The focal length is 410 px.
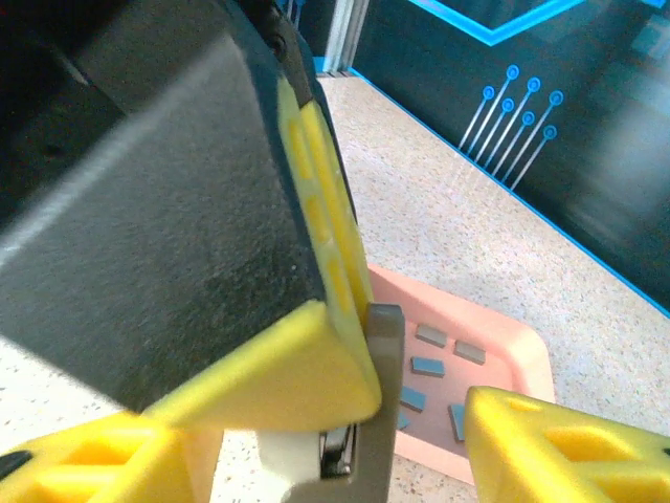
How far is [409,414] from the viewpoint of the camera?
0.301 metres

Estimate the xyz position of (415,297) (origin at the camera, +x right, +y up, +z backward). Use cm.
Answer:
(6.6, -3.5, -34.7)

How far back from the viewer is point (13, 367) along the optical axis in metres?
0.259

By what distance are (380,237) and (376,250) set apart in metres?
0.025

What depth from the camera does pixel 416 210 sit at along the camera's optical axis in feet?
1.616

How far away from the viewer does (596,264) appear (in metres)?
0.505

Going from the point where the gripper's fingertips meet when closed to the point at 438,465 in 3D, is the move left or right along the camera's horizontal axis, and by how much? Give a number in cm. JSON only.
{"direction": "right", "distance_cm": 6.5}

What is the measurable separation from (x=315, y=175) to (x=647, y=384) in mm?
454

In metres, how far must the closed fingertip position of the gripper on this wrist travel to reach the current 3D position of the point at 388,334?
0.024

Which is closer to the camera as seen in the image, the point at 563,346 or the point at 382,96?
the point at 563,346

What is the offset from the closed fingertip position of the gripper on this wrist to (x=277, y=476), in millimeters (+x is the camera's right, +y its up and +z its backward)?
(-15, -16, -1)

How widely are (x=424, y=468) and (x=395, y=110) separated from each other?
564 millimetres

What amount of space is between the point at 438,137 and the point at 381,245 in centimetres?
30.5

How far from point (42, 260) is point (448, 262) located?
1.374 feet

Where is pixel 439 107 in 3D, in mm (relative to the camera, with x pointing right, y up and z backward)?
(171, 247, -680)

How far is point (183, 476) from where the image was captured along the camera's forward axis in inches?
2.84

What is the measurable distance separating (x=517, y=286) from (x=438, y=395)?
7.19 inches

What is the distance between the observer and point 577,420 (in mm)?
71

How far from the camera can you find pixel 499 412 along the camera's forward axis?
2.97 inches

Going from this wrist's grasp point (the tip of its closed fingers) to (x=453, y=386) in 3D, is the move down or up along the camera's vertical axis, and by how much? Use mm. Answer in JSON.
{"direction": "down", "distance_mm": 70}

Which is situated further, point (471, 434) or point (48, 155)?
point (471, 434)

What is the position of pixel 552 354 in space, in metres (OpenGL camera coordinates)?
(0.201, -0.092, -0.380)

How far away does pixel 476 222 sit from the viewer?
506mm

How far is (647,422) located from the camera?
352mm

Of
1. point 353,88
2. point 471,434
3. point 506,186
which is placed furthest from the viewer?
point 353,88

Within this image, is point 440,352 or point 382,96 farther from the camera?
point 382,96

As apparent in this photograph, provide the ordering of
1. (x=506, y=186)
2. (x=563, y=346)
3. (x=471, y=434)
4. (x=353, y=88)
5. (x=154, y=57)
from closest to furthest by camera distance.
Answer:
1. (x=154, y=57)
2. (x=471, y=434)
3. (x=563, y=346)
4. (x=506, y=186)
5. (x=353, y=88)
